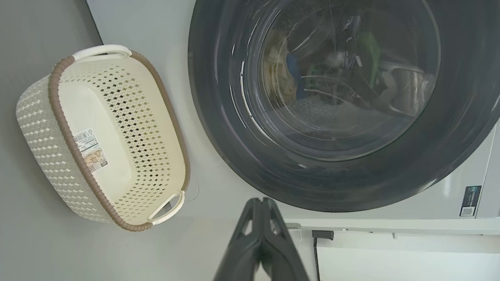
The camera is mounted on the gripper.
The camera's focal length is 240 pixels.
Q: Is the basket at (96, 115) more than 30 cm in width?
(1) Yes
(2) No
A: 2
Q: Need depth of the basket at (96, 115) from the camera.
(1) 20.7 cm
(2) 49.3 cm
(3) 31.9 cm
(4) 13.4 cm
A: 2
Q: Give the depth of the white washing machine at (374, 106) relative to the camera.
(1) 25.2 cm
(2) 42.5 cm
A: 2
